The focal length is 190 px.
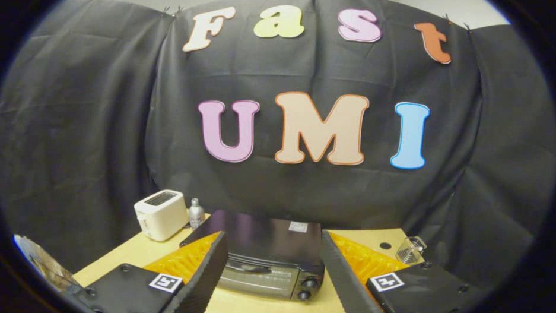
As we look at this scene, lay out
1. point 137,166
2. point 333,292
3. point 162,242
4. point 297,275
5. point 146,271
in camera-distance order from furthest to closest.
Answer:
point 137,166, point 162,242, point 333,292, point 297,275, point 146,271

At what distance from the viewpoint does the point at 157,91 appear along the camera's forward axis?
82.4cm

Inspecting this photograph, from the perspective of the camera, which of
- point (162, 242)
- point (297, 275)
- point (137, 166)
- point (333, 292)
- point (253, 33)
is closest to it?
point (297, 275)

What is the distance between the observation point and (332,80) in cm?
67.8

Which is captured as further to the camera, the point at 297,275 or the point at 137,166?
the point at 137,166

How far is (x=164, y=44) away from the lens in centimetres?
76.8

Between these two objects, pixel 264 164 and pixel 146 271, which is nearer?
pixel 146 271

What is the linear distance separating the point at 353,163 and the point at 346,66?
1.459 feet

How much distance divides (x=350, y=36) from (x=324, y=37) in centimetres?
11.1

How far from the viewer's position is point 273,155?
2.581 feet

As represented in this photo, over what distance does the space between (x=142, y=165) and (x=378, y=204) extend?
121.7 centimetres

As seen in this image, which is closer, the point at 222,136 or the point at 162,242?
the point at 162,242

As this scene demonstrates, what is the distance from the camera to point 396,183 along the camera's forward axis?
697 mm

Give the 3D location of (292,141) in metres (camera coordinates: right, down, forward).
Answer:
(0.058, -0.067, 0.757)

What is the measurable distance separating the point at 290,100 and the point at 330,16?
505mm

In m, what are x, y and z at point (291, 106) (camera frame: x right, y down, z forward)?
(0.050, -0.224, 0.727)

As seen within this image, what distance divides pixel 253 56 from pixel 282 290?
0.95m

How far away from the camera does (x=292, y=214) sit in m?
0.82

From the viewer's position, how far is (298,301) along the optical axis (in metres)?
0.37

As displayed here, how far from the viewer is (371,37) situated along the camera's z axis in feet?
1.99

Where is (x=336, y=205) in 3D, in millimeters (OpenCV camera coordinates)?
(247, 235, 770)

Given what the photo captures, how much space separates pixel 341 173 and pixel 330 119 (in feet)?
0.82

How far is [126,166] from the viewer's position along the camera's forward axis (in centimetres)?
79.4
